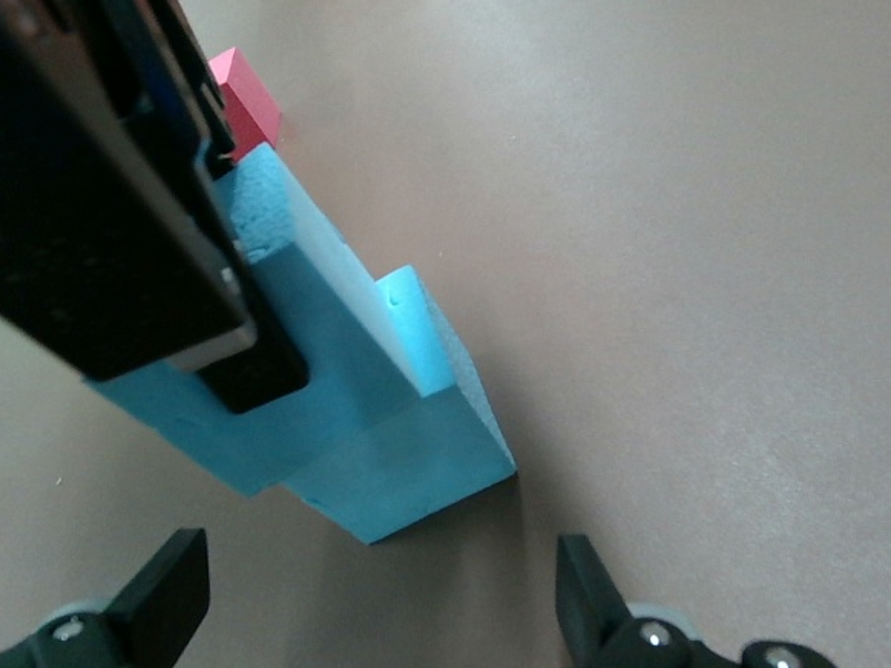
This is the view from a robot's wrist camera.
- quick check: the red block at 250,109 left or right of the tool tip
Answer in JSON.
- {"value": "left"}
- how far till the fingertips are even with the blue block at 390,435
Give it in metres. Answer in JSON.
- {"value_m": 0.016}
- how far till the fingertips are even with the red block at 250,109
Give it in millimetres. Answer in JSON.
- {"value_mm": 288}
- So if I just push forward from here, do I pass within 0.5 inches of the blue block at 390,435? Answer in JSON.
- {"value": false}
